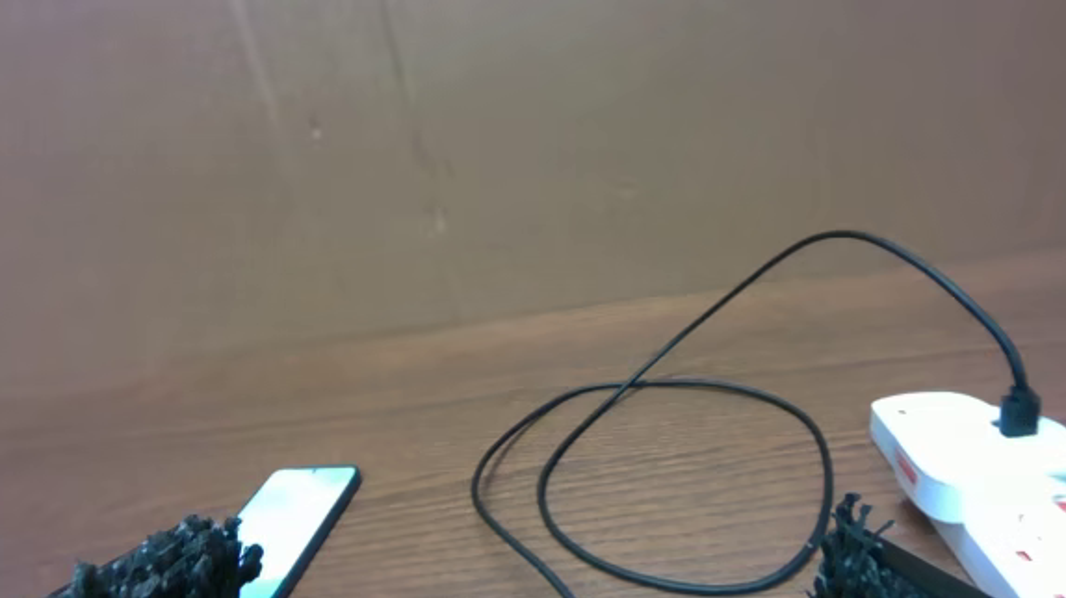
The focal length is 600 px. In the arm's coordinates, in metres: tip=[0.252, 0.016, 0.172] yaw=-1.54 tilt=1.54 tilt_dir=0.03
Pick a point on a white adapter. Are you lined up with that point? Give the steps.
White adapter: pixel (1040, 545)
Spot straight below the gripper: below the image
Offset right in the image ≈ 0.192 m
Offset up in the image ≈ 0.121 m
Image right, in the arm's axes = (cos(yaw), sin(yaw)) = (cos(-1.54), sin(-1.54)) = (0.031, -1.000)
Image up, in the arm's axes = (-sin(yaw), cos(yaw)) = (1.000, 0.031)
Move = offset right × image right + offset up × image up = 0.192 × (0.031, -1.000) + 0.121 × (1.000, 0.031) = (0.127, -0.188) m
Goal = tip + move = (0.252, 0.016) + (0.127, -0.188) = (0.379, -0.172) m
Distance to move = √(0.127² + (-0.188)²) = 0.227 m
Lined up (within 0.02 m)? 0.227 ≥ 0.02, so no
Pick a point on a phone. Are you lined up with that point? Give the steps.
Phone: pixel (298, 504)
Spot straight below the gripper: below the image
Offset right in the image ≈ -0.199 m
Offset up in the image ≈ 0.248 m
Image right, in the arm's axes = (cos(yaw), sin(yaw)) = (cos(-1.54), sin(-1.54)) = (0.031, -1.000)
Image up, in the arm's axes = (-sin(yaw), cos(yaw)) = (1.000, 0.031)
Move = offset right × image right + offset up × image up = -0.199 × (0.031, -1.000) + 0.248 × (1.000, 0.031) = (0.242, 0.207) m
Goal = tip + move = (0.252, 0.016) + (0.242, 0.207) = (0.494, 0.223) m
Distance to move = √(0.242² + 0.207²) = 0.318 m
Lined up (within 0.02 m)? 0.318 ≥ 0.02, so no
